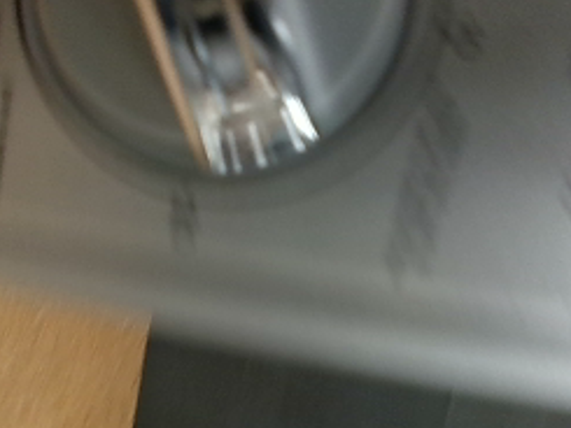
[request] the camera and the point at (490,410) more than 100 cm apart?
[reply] no
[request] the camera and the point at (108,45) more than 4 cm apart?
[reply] yes
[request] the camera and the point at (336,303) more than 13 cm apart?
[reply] no
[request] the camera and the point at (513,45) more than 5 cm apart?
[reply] yes
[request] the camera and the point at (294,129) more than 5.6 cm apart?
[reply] yes
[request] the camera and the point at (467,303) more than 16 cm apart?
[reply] no
